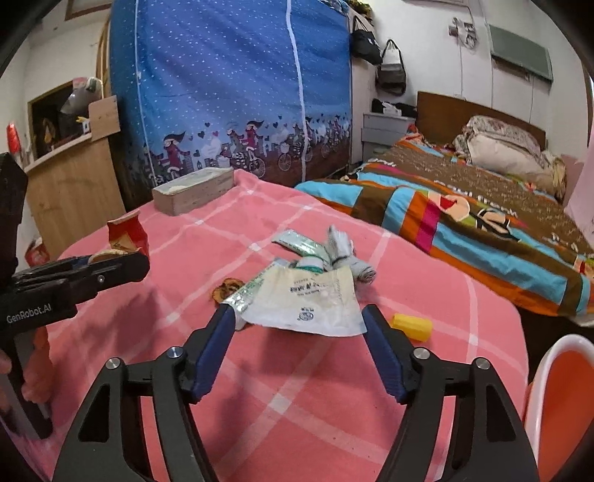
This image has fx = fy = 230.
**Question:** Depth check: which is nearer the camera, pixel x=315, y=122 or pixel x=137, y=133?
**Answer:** pixel x=137, y=133

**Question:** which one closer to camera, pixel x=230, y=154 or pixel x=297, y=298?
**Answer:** pixel x=297, y=298

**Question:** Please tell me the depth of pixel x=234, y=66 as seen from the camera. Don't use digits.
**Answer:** six hundred fifty-nine millimetres

